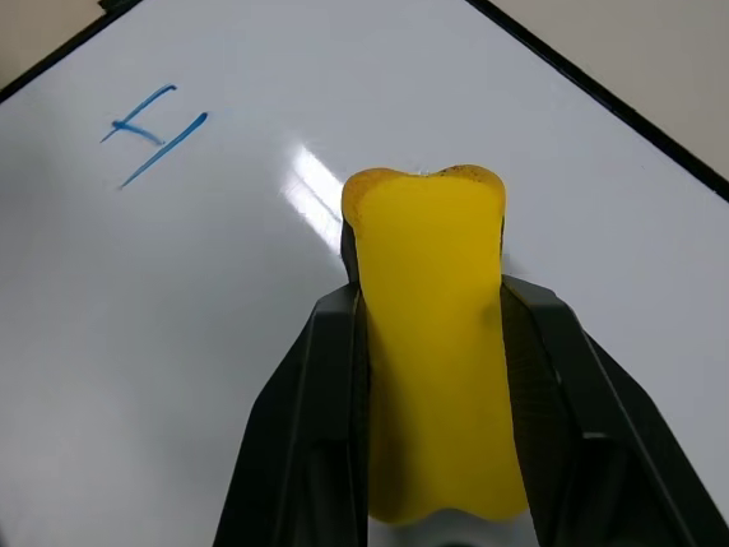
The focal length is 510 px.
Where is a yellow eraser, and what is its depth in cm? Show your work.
Location: (426, 228)
Opposite edges: (421, 176), (445, 506)
Apparent size = sqrt((445 - 421)^2 + (506 - 176)^2) = 331 px
Actual size ≈ 6.2 cm
Distance = focal length * actual size / apparent size = 510 * 6.2 / 331 = 9.6 cm
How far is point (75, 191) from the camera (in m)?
0.159
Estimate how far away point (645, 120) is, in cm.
14.4
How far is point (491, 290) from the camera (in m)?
0.096
